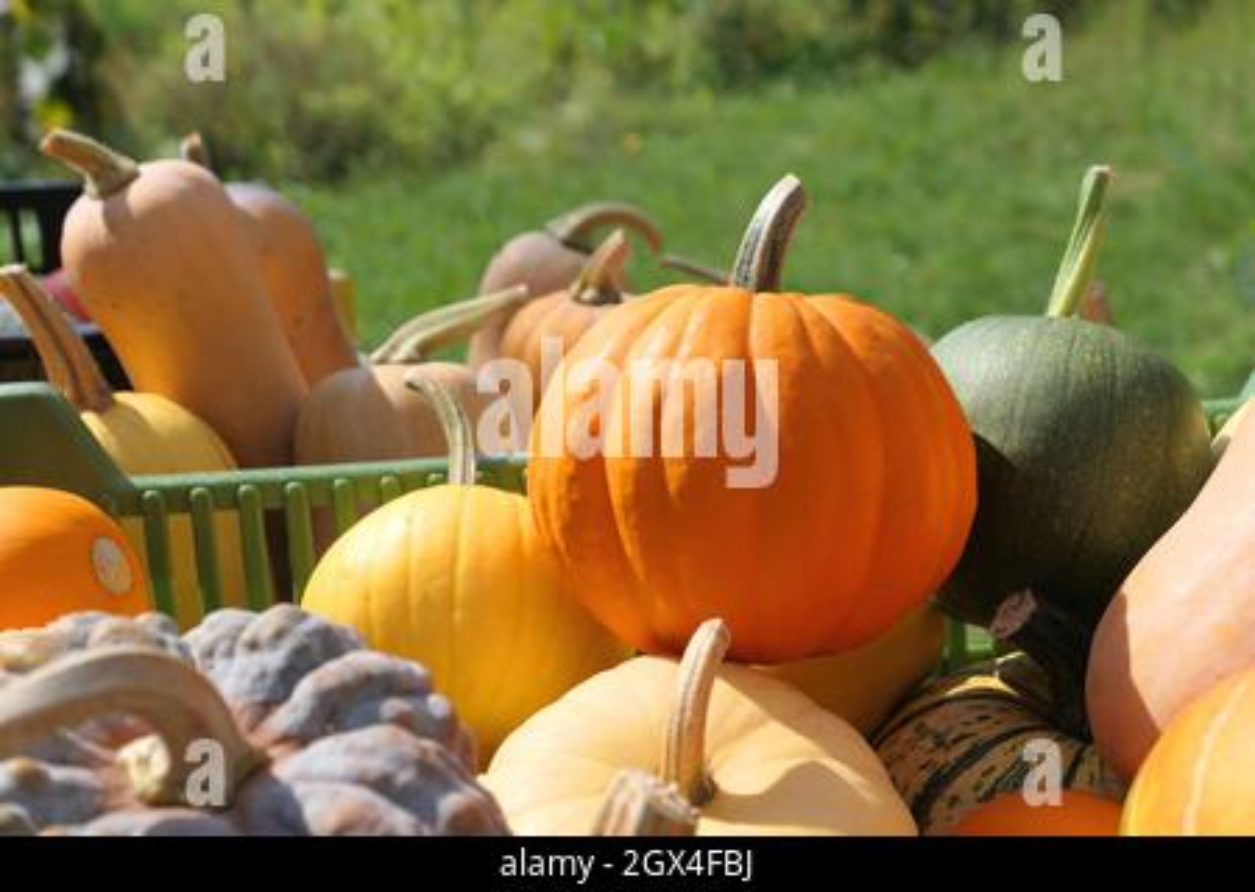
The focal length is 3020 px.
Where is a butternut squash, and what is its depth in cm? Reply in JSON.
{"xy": [182, 294], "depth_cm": 189.1}
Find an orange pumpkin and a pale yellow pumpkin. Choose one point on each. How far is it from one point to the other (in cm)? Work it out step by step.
Orange pumpkin: pixel (762, 503), depth ≈ 144.2 cm
Pale yellow pumpkin: pixel (695, 751), depth ≈ 131.2 cm
Gap in the image plane ≈ 11.1 cm
Depth gap = 144.2 - 131.2 = 13.0 cm
Distance = √(gap in the image plane² + depth gap²) = √(11.1² + 13.0²) = 17.1 cm
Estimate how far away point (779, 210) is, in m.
1.510
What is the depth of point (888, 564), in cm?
146.4
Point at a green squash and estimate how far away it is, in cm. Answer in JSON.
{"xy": [1069, 447], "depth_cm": 153.8}
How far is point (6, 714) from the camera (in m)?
1.118
